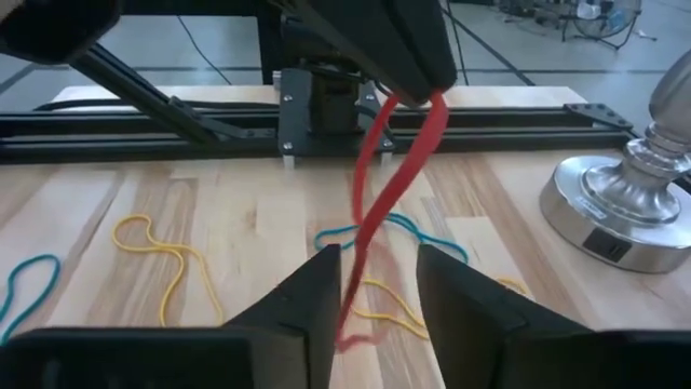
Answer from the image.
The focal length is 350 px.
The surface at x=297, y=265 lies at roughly 0.284 m from the camera.
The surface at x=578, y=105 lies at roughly 0.479 m from the camera.
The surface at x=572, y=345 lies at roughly 0.044 m from the camera.
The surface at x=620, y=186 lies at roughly 0.310 m from the camera.
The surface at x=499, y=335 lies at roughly 0.060 m from the camera.
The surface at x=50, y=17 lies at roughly 0.102 m from the camera.
